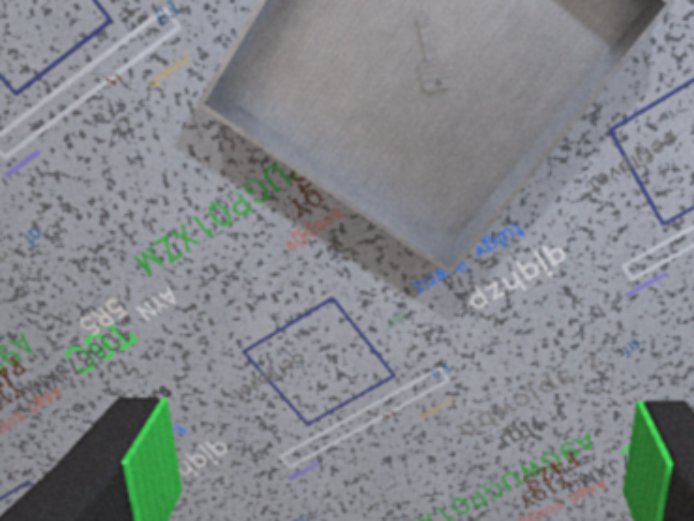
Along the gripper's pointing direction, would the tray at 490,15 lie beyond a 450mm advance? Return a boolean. False
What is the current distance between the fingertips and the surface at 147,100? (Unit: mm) 375
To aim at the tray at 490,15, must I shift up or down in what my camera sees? up
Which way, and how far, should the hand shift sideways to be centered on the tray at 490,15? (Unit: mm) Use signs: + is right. +42
